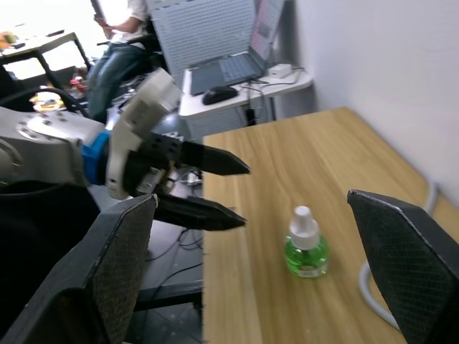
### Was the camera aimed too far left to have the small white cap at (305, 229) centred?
Yes

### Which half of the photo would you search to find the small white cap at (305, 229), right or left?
Right

